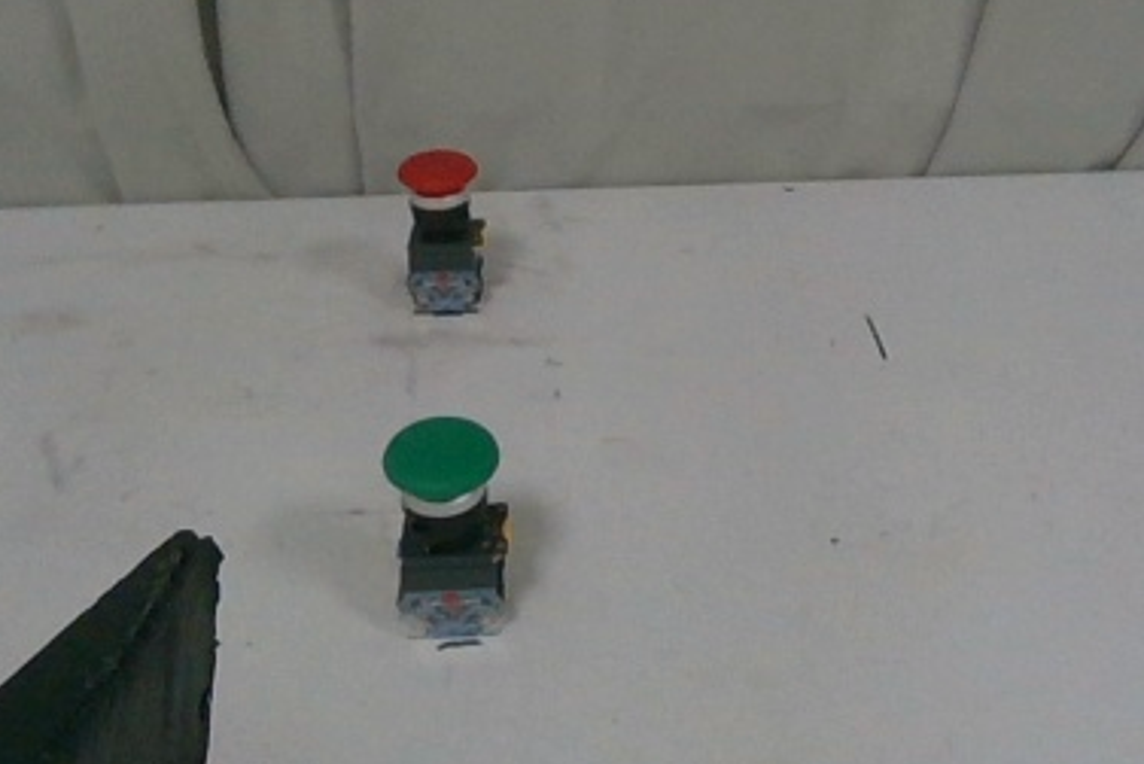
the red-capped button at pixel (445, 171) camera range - 58.3 cm
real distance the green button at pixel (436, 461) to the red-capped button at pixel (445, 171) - 21.4 cm
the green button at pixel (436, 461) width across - 3.7 cm
